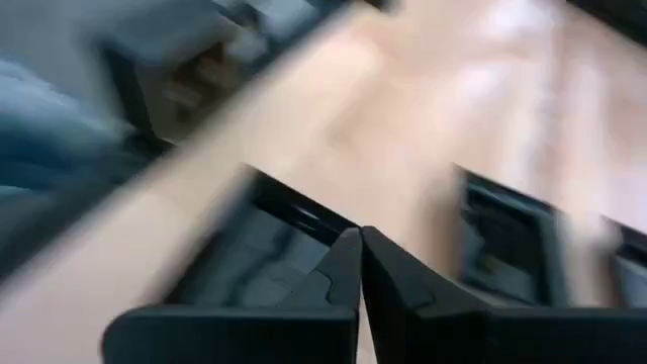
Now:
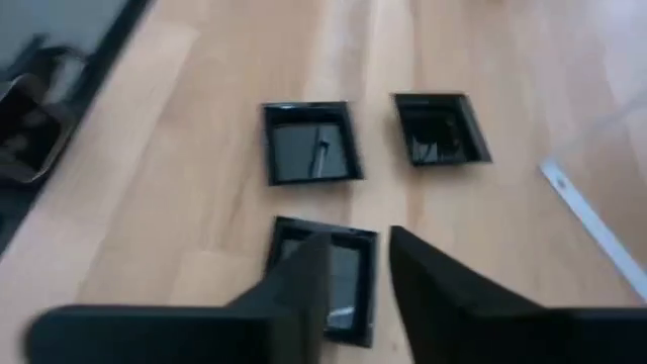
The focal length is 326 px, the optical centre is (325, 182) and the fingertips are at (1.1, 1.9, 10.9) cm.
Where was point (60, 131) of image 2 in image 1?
[219, 98]
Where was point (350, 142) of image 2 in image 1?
[551, 261]
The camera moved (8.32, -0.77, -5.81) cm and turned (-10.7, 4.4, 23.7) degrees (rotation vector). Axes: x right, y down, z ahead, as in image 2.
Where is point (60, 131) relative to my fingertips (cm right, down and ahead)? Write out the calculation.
Same point in image 1: (219, 98)
Lens distortion: small
Corrected for the turn = (219, 98) rotated by (10.7, -4.4, -23.7) degrees = (144, 88)
Shift in x = 144 - 60 = 84 px
Pixels from centre = 144 - 325 = -181 px
Depth = (focal length · move right - pixels from centre · move ahead) / shift = (326 · 8.32 - (-181) · (-5.81)) / 84 = (2712.32 - 1051.61) / 84 = 1660.71 / 84 = 19.8 cm
Right of the camera ≈ -16.3 cm
Down from the camera ≈ -3.1 cm
Offset = (right, down, depth) - fingertips = (-16.3, -3.1, 19.8) - (1.1, 1.9, 10.9) = (-17.4, -5.0, 8.9) cm
Between the fingers? no
